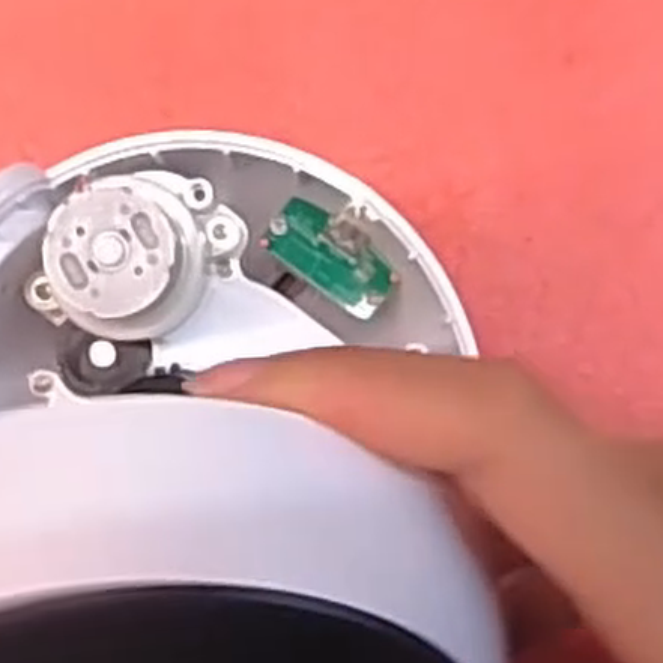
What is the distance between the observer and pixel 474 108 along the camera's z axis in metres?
0.317

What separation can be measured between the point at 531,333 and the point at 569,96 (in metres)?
0.062

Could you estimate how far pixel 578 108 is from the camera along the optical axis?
0.315m

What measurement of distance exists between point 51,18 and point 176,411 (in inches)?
7.88

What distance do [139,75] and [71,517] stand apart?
195 millimetres

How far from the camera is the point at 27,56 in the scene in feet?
1.058

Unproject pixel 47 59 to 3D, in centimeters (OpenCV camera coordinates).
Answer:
(-7.7, -7.3, 32.2)

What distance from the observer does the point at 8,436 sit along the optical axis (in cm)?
14.9

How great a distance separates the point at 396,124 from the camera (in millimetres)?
316

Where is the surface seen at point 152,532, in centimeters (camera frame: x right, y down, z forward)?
(-2.3, 2.6, 14.9)

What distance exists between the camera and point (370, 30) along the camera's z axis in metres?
0.319

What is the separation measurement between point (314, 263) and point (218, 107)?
0.247 ft

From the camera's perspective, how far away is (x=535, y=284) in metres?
0.314

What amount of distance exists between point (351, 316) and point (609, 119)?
10.1 cm

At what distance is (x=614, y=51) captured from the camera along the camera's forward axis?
0.315 meters

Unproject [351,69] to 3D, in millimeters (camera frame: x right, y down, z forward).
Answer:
(5, -68, 318)

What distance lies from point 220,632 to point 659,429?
178mm

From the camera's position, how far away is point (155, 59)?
12.56 inches
